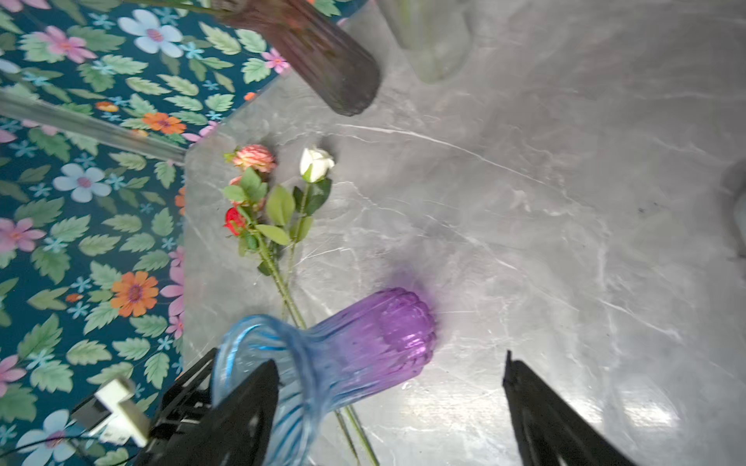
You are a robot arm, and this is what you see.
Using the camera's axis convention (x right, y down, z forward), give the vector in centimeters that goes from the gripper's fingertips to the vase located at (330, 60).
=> [-8.0, -25.8, 25.6]
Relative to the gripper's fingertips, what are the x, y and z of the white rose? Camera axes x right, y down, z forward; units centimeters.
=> [-11.9, -15.2, 33.3]
